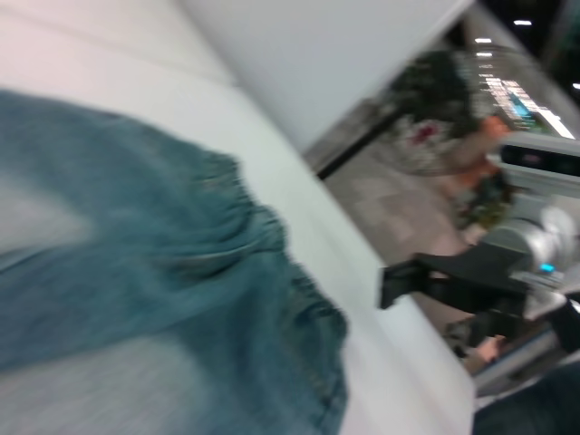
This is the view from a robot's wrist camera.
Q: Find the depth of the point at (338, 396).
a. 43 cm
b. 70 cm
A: a
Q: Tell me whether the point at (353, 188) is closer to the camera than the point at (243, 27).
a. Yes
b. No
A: b
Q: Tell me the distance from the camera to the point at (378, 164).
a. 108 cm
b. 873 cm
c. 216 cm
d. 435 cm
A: d
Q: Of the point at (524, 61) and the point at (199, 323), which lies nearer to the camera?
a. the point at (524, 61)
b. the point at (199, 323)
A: b
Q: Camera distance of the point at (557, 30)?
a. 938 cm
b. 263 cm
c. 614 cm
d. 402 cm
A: c
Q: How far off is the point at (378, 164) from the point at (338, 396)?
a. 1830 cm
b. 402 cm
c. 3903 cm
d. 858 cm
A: b
